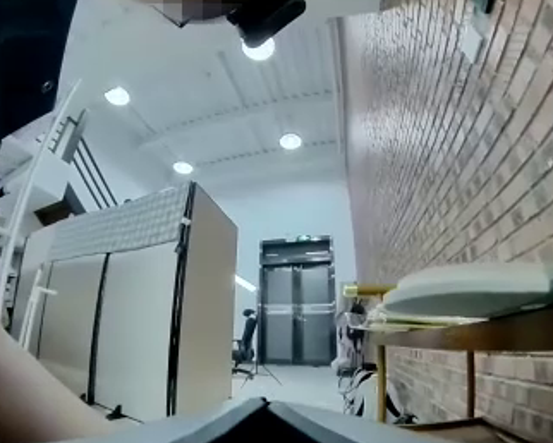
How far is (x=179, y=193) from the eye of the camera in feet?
6.289

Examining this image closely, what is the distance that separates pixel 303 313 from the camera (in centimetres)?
563.9

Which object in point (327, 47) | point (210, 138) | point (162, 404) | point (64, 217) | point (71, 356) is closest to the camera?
point (162, 404)

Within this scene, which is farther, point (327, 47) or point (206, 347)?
point (327, 47)

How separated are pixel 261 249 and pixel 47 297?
4.796m

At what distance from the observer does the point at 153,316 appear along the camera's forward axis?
1564 millimetres

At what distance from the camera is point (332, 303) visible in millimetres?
5579

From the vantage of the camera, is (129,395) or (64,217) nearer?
(129,395)

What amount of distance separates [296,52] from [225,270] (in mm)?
4614

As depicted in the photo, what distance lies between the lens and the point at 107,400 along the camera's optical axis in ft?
4.663

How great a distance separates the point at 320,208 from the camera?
255.79 inches

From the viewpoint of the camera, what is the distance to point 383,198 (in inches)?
87.73

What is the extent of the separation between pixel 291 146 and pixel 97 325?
5.393m

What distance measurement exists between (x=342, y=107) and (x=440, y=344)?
6.028m

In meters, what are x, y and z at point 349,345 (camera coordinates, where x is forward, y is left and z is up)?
(3.138, -1.003, -1.652)

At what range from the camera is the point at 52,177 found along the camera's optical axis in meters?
3.009

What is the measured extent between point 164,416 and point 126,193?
5.414 metres

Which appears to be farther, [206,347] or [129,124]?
[129,124]

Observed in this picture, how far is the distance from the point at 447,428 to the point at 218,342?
73.28 inches

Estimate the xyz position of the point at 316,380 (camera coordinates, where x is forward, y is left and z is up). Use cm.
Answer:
(343.9, -63.9, -240.7)

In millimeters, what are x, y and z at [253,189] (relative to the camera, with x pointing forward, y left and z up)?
(7146, 635, 882)

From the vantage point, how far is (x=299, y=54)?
15.834ft

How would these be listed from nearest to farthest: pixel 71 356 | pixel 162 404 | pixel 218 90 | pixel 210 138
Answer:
pixel 162 404 < pixel 71 356 < pixel 218 90 < pixel 210 138
